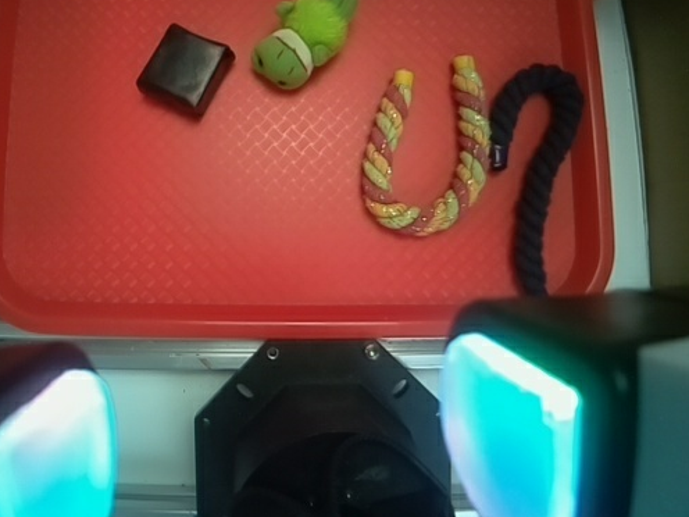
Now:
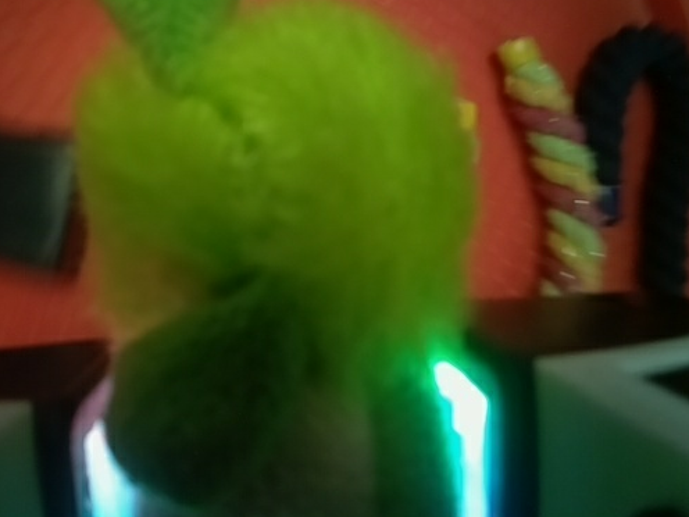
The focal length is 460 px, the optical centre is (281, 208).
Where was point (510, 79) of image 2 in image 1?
[455, 76]
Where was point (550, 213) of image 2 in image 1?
[463, 154]
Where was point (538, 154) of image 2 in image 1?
[462, 119]
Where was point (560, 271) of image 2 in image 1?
[460, 186]
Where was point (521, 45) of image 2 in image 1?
[465, 58]
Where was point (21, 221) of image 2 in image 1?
[191, 78]
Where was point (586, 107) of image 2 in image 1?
[497, 102]
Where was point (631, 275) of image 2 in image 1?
[512, 210]
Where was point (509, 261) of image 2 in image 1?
[433, 176]
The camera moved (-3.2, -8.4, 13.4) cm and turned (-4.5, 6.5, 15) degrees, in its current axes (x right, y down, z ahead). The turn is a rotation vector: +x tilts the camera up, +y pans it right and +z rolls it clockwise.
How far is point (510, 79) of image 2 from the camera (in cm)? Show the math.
In image 1: (455, 76)
Lens distortion: small
With the camera's turn undone = (455, 76) rotated by (4.5, -6.5, -15) degrees = (358, 7)
Disparity in x = 358 − 510 = -152 px
Pixels from centre = 358 − 281 = 77 px
Depth = (focal length × move right − pixels from centre × move ahead) ÷ disparity = (460 × (-3.2) − 77 × 13.4) ÷ (-152) = (-1472 − 1031.8) ÷ (-152) = -2503.8 ÷ (-152) = 16.5 cm
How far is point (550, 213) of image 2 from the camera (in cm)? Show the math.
In image 1: (463, 154)
Lens distortion: too large to triangulate
Depth by eye ≈ 16.6 cm
